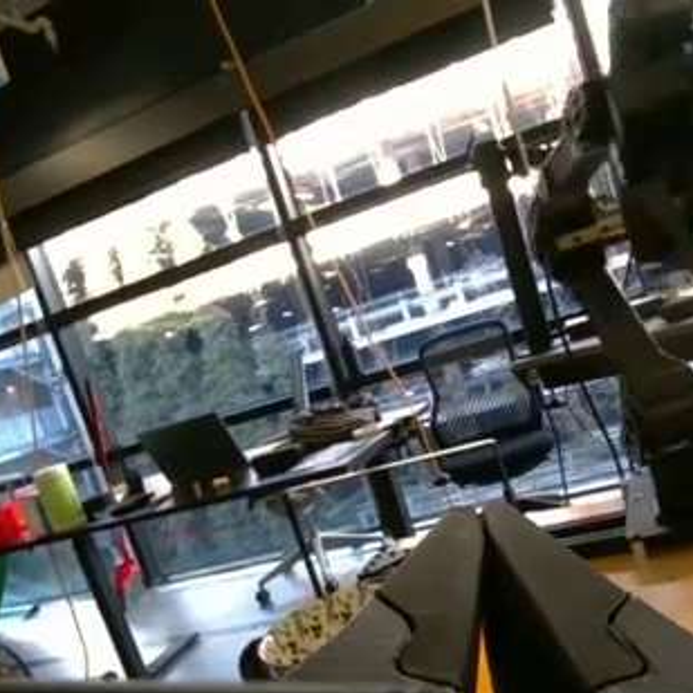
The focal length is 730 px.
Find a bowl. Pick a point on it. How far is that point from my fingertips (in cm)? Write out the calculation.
Where the fingertips would meet: at (484, 537), depth ≈ 11.0 cm
Bowl: at (317, 620), depth ≈ 54.5 cm
Ahead = object depth − fingertip depth = 54.5 − 11.0 = 43.5 cm
Right of the fingertips ≈ -8.5 cm
Down from the fingertips ≈ 13.8 cm
Total distance = √(ahead² + right² + down²) = √(43.5² + (-8.5)² + 13.8²) = 46.4 cm
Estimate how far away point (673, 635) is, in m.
0.066
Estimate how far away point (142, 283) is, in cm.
357.0
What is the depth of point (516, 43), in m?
2.922
